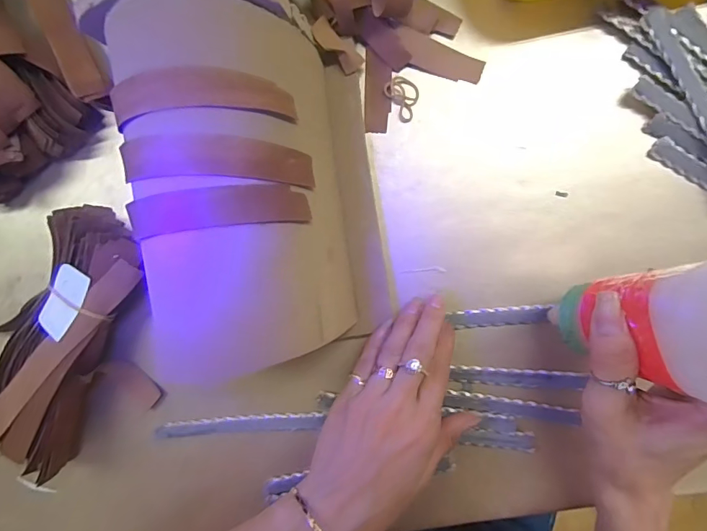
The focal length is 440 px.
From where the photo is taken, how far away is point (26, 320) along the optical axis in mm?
313

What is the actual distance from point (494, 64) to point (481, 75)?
0.45 inches

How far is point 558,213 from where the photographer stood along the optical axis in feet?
0.988

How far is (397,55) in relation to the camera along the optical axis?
0.995 ft

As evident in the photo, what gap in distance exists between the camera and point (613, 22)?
28.6 centimetres

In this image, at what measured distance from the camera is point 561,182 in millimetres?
299

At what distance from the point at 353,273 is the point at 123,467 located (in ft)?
0.794

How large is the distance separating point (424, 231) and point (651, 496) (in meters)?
0.202

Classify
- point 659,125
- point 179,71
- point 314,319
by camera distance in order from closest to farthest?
point 179,71 → point 314,319 → point 659,125

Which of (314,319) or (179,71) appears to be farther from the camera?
(314,319)

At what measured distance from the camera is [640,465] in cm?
22.4

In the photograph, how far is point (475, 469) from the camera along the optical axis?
1.035 ft

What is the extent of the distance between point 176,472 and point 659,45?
1.494ft

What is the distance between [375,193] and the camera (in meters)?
0.308

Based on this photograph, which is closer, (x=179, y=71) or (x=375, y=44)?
(x=179, y=71)

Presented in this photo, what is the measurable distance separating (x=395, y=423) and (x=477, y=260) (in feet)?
0.415

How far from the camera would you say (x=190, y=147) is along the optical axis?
8.32 inches

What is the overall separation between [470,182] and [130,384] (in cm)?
29.2

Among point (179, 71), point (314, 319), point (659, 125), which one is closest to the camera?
point (179, 71)

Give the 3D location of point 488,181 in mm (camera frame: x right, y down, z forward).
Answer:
(96, -59, 304)

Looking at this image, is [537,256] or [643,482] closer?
[643,482]

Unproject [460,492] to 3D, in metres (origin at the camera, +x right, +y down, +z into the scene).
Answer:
(0.078, 0.165, 0.317)

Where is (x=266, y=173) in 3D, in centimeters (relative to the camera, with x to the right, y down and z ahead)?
(-4.6, -4.9, 23.2)
